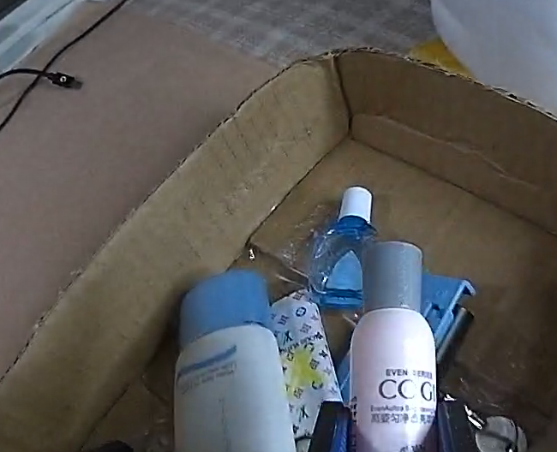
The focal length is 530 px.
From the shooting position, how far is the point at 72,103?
0.382m

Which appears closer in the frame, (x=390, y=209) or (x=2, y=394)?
(x=2, y=394)

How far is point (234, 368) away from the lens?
180 millimetres

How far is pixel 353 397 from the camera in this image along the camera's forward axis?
0.116m

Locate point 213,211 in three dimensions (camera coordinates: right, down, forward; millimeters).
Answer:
(-29, -6, 234)

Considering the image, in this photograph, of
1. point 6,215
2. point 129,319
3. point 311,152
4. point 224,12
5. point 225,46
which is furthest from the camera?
point 224,12

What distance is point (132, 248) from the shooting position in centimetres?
20.8

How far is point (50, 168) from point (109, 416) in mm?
192

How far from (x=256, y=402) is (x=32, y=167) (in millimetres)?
269

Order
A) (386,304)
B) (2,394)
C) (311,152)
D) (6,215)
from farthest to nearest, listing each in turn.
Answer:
(6,215), (311,152), (2,394), (386,304)

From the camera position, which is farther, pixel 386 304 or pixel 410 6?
pixel 410 6

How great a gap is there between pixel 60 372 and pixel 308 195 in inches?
5.59

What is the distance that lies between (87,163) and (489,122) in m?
0.248

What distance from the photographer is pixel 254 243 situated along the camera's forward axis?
25.1 centimetres

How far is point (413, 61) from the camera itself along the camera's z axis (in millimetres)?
215

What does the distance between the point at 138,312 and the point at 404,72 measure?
0.507 ft

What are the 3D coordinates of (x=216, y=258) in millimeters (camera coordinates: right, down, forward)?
(-29, 14, 244)

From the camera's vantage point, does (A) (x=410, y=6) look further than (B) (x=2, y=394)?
Yes

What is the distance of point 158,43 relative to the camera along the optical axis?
1.298 feet

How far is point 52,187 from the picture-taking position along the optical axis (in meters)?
0.330

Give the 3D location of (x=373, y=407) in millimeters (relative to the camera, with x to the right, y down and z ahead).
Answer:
(20, 40, 109)

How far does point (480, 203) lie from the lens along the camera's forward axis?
9.26 inches

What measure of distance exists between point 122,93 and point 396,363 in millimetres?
320
